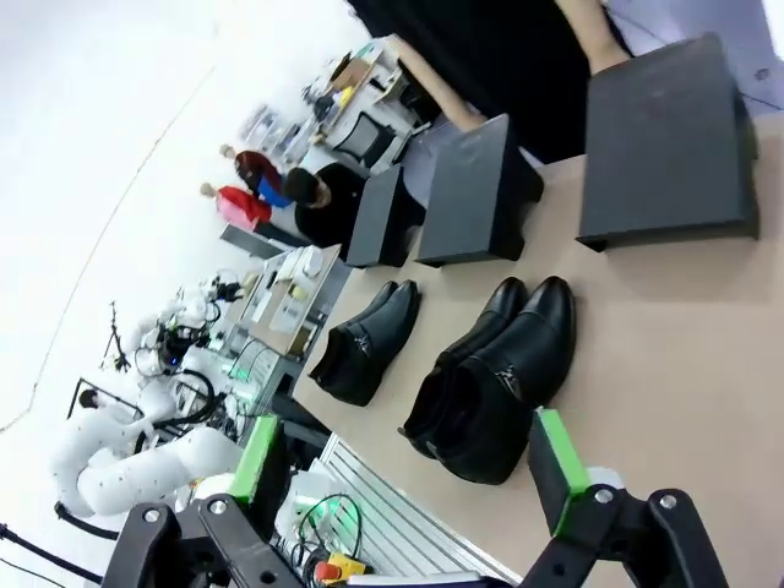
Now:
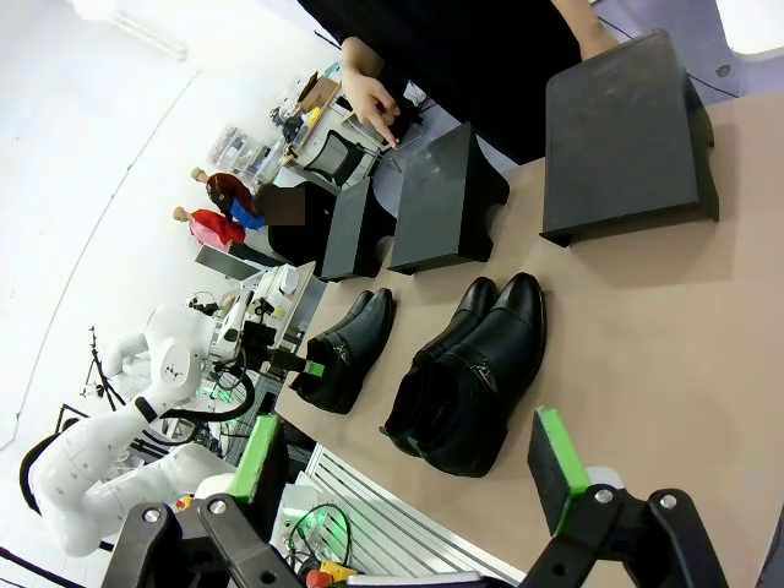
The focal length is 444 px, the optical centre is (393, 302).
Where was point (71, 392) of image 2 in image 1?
[89, 366]
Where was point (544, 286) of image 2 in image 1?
[576, 291]
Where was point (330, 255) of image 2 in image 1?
[355, 241]
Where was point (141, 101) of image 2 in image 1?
[171, 76]
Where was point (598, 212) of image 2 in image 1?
[637, 220]
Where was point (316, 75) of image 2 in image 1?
[349, 55]
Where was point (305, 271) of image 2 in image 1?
[330, 253]
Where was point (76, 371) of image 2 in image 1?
[94, 345]
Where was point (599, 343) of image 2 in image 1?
[629, 357]
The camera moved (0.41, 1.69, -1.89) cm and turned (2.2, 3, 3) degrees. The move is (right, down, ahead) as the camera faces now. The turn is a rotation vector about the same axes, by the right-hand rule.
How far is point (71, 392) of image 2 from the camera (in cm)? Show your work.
In image 1: (89, 366)
Lens distortion: too large to triangulate
Estimated depth ≈ 374.1 cm
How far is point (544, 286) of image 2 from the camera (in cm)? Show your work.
In image 1: (576, 291)
Lens distortion: too large to triangulate
Estimated depth ≈ 57.3 cm
